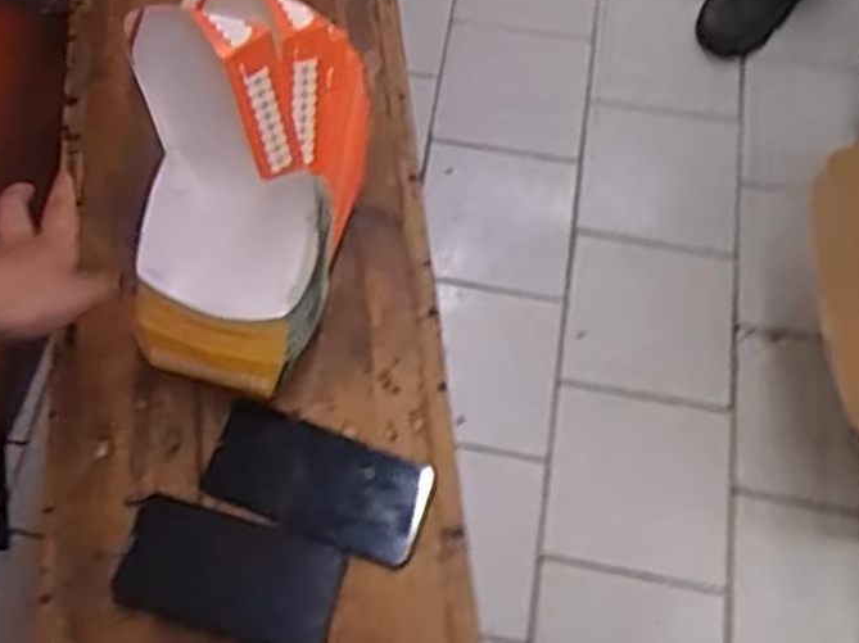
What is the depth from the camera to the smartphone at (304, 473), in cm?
71.3
